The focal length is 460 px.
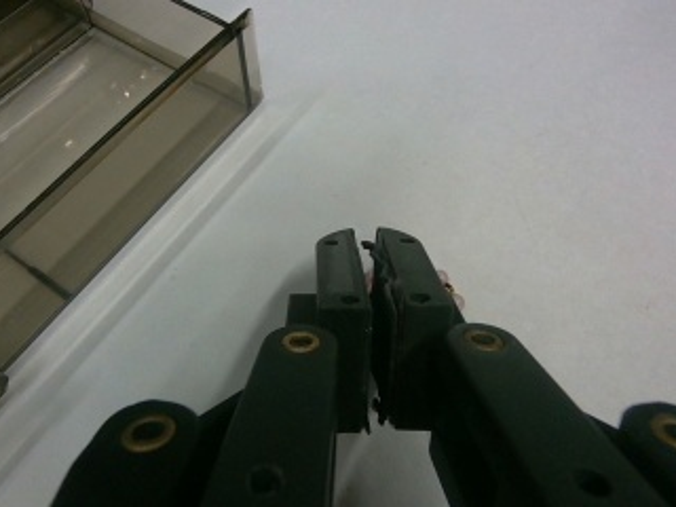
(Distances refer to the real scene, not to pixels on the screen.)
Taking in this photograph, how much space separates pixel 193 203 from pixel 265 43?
6.6cm

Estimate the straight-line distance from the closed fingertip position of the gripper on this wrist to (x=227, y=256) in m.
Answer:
0.035

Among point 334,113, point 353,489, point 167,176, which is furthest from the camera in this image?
point 334,113

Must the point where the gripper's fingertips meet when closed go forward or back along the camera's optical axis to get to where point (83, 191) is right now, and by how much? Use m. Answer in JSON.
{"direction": "back", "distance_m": 0.020}

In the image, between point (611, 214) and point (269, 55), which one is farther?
point (269, 55)

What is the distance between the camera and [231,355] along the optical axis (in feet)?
0.348

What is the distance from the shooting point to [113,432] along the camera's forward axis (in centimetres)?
5.2

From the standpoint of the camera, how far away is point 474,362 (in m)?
0.062

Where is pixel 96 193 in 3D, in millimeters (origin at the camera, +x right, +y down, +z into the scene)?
(-53, -13, 98)

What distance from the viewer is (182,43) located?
127 mm

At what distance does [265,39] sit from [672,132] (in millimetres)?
131

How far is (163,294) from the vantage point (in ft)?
0.368

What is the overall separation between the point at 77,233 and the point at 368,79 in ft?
0.318

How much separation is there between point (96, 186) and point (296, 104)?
0.067 metres

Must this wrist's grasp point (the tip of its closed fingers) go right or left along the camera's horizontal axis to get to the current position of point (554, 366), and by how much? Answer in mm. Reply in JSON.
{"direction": "right", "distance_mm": 45}

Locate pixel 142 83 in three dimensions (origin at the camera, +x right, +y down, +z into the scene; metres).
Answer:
(-0.061, -0.053, 0.141)

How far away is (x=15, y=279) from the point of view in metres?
0.090

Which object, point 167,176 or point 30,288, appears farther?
point 167,176

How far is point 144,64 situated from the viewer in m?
0.144

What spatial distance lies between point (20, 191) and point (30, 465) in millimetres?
73

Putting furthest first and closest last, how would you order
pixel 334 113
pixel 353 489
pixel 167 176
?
pixel 334 113
pixel 167 176
pixel 353 489

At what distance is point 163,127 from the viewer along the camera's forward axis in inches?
4.17

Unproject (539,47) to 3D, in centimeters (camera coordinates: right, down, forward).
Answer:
(6.7, -6.9, 15.5)

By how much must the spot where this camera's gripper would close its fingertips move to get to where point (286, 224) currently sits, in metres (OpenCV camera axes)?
(-0.019, -0.015, 0.008)

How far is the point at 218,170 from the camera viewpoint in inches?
5.10

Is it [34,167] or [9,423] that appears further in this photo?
[34,167]
